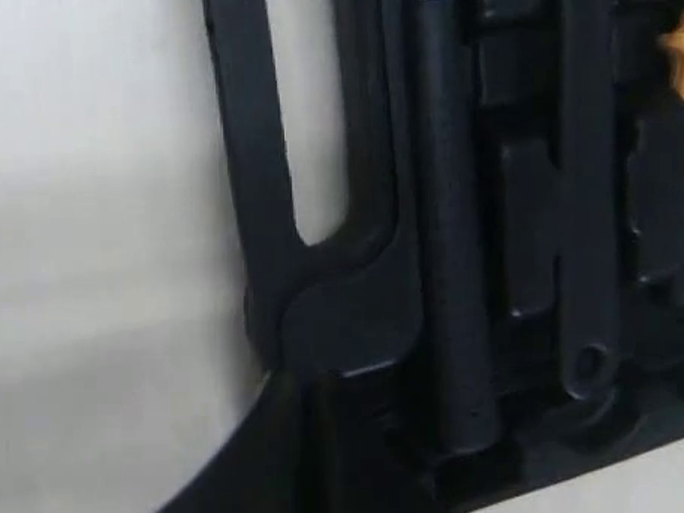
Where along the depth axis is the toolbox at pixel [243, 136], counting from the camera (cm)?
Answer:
18.5 centimetres
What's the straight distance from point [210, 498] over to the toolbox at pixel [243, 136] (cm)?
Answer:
12.2 centimetres
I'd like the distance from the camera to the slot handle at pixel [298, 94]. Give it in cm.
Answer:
20.9 centimetres
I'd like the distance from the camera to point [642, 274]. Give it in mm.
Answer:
247 millimetres
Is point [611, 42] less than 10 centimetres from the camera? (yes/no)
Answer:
no
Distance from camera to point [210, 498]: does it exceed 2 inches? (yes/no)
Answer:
yes
